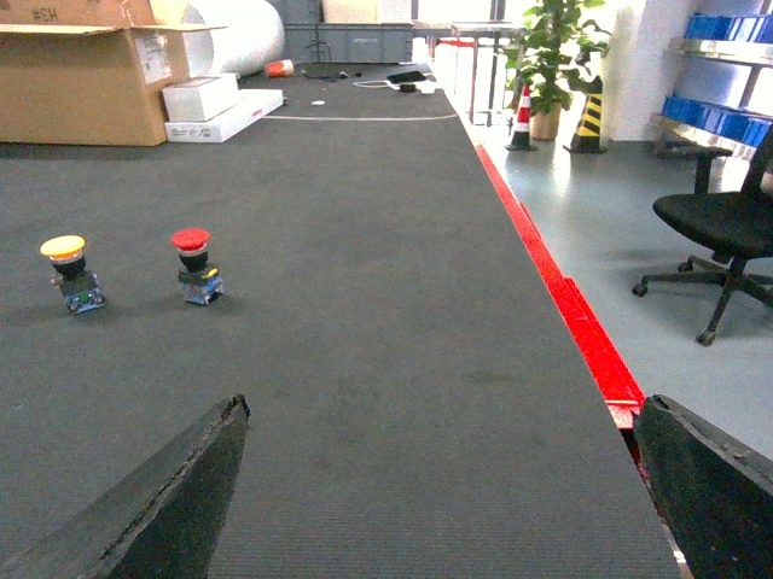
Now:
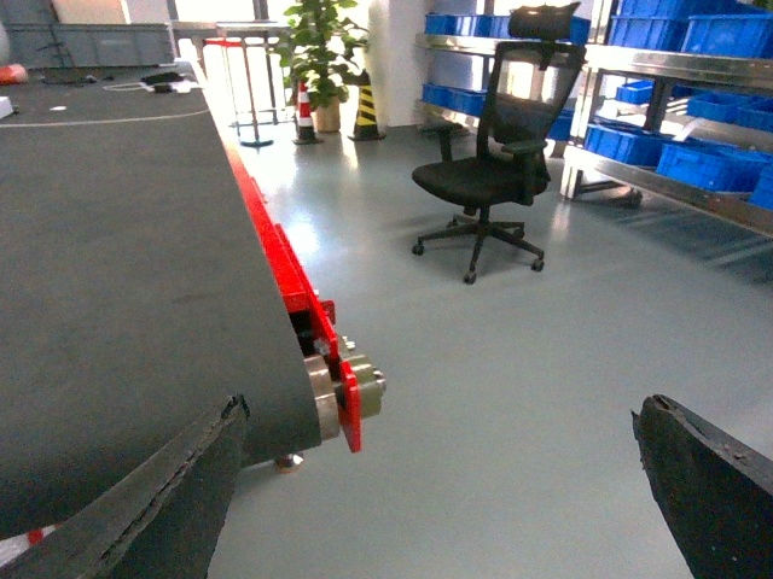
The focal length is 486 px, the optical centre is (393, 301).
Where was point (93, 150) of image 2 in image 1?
[351, 150]
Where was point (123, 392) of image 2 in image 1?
[423, 521]
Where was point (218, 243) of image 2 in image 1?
[499, 293]
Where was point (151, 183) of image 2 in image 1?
[411, 197]
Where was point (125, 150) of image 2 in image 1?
[380, 153]
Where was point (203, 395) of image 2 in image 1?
[531, 563]
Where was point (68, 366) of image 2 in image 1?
[353, 451]
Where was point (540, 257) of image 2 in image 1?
out of view
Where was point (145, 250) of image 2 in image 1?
[417, 287]
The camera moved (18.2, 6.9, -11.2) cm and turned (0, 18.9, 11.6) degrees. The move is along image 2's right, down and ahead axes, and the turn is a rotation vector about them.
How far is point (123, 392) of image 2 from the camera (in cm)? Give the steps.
Match in image 1: (423, 521)
Lens distortion: small
With the camera's turn undone = (423, 521) rotated by (0, -18.9, -11.6) degrees = (306, 531)
Parallax in x = 306 - 123 = 183 px
Pixels from centre = 306 - 393 = -87 px
Depth = (focal length × move right - pixels from centre × move ahead) / parallax = (486 × 18.2 - (-87) × (-11.2)) / 183 = (8845.2 - 974.4) / 183 = 7870.8 / 183 = 43.0 cm
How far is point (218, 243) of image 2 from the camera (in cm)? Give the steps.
Match in image 1: (499, 293)
Lens distortion: small
With the camera's turn undone = (499, 293) rotated by (0, -18.9, -11.6) degrees = (334, 288)
Parallax in x = 334 - 218 = 116 px
Pixels from centre = 334 - 393 = -59 px
Depth = (focal length × move right - pixels from centre × move ahead) / parallax = (486 × 18.2 - (-59) × (-11.2)) / 116 = (8845.2 - 660.8) / 116 = 8184.4 / 116 = 70.6 cm
